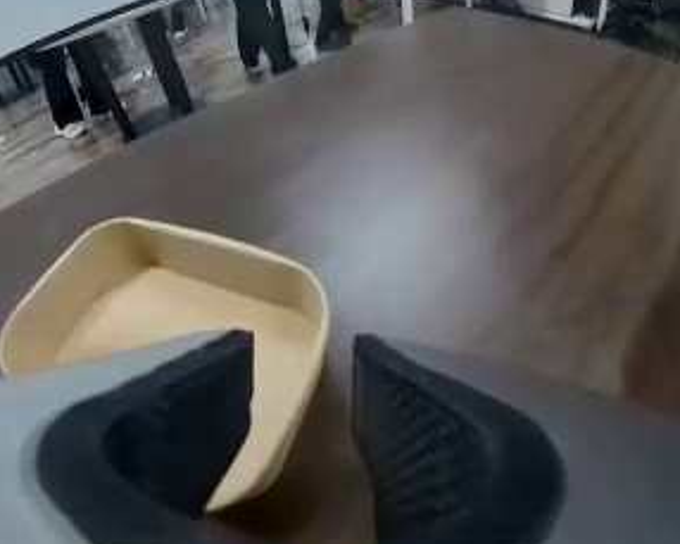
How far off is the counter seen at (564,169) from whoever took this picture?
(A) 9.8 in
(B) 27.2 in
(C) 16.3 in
A
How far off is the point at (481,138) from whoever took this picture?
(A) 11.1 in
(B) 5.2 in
A
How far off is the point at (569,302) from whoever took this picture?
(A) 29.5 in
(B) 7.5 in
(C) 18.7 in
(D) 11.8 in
B
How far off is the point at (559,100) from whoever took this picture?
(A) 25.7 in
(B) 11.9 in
B
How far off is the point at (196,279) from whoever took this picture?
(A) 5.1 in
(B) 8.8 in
B
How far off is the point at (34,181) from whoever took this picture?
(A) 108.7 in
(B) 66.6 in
B
